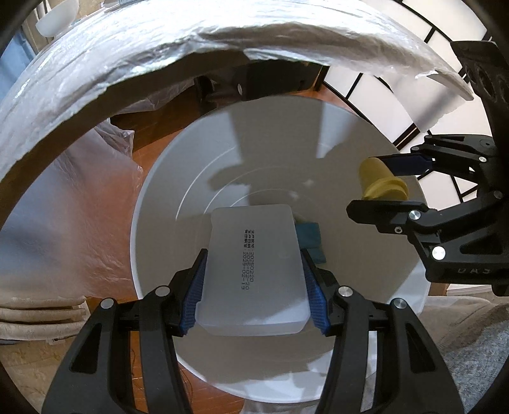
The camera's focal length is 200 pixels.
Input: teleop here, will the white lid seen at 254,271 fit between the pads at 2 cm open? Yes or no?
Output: no
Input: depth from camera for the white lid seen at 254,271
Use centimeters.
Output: roughly 9.0 cm
